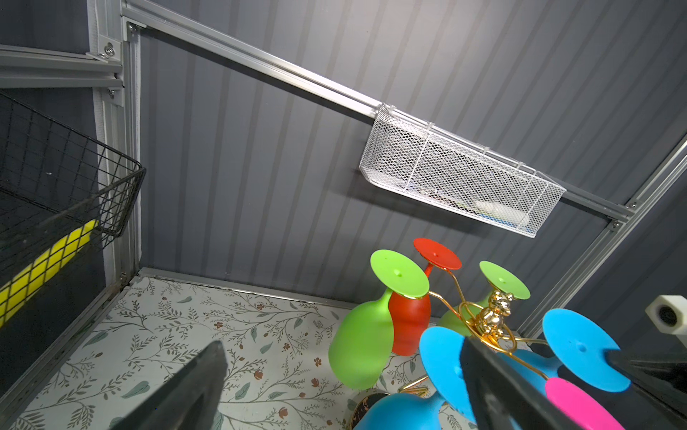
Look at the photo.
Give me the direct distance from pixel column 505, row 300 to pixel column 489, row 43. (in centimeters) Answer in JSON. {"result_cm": 43.9}
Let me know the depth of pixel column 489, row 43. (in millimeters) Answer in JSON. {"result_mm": 450}
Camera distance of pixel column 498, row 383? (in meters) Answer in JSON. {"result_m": 0.073}
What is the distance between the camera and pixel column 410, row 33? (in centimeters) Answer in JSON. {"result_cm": 43.1}
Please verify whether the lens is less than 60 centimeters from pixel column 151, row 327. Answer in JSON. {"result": true}
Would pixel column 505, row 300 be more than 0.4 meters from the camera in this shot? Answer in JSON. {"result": false}
